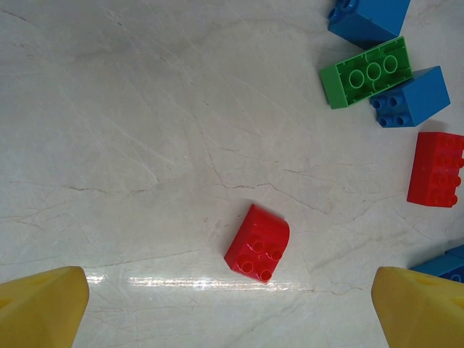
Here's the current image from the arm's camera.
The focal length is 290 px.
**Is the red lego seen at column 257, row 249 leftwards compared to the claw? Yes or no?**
no

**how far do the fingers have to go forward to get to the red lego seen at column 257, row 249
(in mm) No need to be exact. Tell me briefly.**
Looks like 87 mm.

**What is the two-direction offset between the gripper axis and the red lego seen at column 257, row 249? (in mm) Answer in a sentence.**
Move 20 mm right and 61 mm down.

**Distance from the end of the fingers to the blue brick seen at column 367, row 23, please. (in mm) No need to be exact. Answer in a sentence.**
The blue brick seen at column 367, row 23 is 196 mm away.

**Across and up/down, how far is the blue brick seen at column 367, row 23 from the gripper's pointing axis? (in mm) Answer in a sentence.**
Go 96 mm right and 81 mm up.

